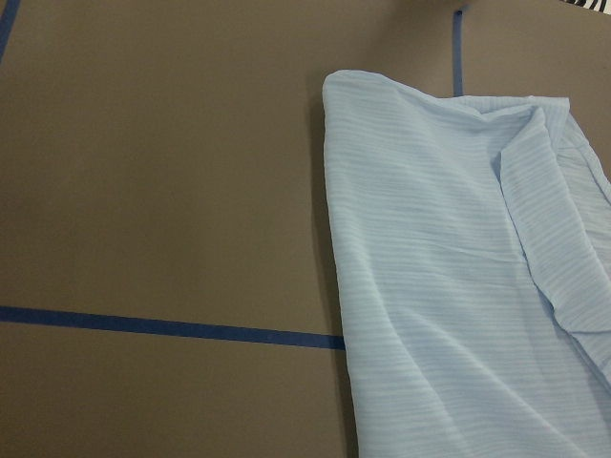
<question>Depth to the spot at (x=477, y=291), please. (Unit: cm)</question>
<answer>Its depth is about 37.0 cm.</answer>
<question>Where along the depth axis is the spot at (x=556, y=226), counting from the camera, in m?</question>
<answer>The spot at (x=556, y=226) sits about 0.410 m away.</answer>
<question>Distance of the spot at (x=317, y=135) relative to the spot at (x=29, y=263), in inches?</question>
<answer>approx 9.4 in</answer>
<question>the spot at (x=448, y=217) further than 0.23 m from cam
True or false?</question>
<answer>True</answer>
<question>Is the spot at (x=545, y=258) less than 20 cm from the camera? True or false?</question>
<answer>False</answer>
